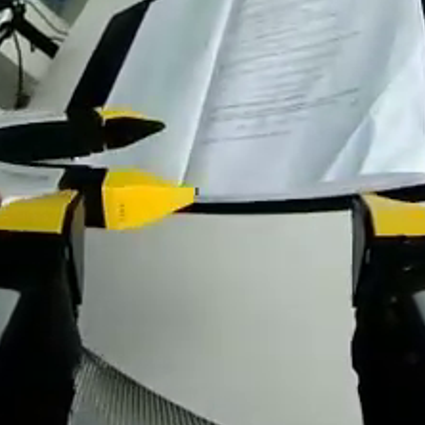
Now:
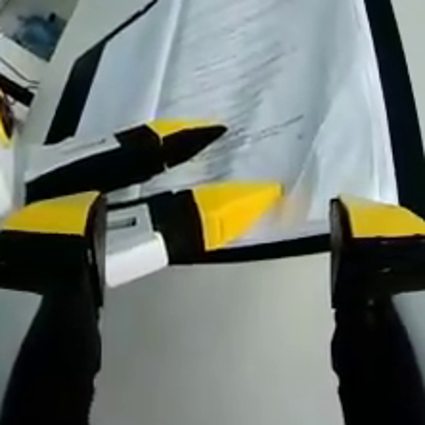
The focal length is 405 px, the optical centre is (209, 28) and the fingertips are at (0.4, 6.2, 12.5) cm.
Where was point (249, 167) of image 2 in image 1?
[304, 129]
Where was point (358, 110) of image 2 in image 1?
[414, 90]
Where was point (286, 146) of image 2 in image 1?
[340, 114]
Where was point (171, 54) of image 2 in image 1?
[229, 22]
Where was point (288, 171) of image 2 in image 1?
[339, 135]
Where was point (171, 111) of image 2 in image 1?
[228, 73]
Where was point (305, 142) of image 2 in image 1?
[359, 112]
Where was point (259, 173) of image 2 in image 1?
[313, 135]
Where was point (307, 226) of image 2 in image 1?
[356, 183]
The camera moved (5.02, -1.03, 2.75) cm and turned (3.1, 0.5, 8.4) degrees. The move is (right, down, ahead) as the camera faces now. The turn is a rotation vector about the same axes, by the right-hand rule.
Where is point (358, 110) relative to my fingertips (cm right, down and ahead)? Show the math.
In image 1: (414, 90)
Lens distortion: too large to triangulate
Depth ≈ 18.5 cm
Right of the camera ≈ 7.2 cm
Down from the camera ≈ 4.0 cm
From the fingertips = (right, down, depth) - fingertips = (7.2, 4.0, 18.5) - (0.4, 6.2, 12.5) = (6.8, -2.2, 6.0) cm
If I closed now, would that point be between the fingertips? no
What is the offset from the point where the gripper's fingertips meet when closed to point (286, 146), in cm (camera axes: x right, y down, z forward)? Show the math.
In image 1: (340, 114)
Lens distortion: too large to triangulate
Depth ≈ 20.5 cm
Right of the camera ≈ 4.0 cm
Down from the camera ≈ 6.2 cm
From the fingertips = (right, down, depth) - fingertips = (4.0, 6.2, 20.5) - (0.4, 6.2, 12.5) = (3.6, 0.0, 8.0) cm
If I closed now, would that point be between the fingertips? no
